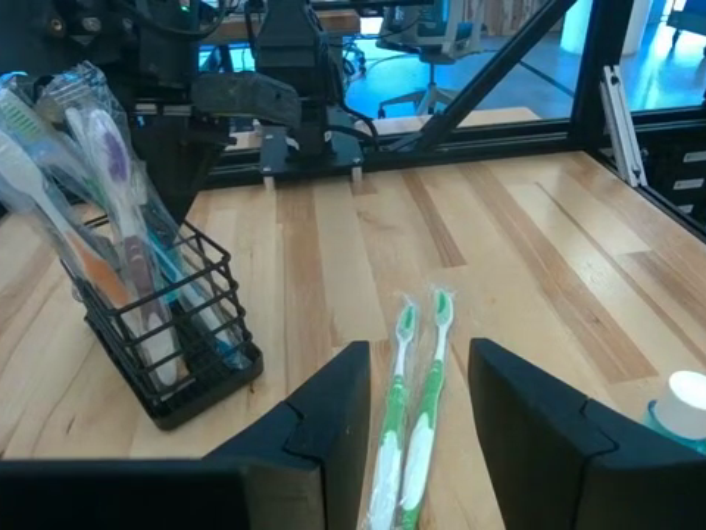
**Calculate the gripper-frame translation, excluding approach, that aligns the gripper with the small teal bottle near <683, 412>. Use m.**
right by 0.119 meters, then down by 0.071 meters

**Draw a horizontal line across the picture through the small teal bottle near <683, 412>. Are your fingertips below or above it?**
above

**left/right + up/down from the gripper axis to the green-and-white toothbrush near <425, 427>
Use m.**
right by 0.016 meters, then down by 0.132 meters

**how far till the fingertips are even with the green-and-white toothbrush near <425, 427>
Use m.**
0.141 meters

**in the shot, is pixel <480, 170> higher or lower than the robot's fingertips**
higher

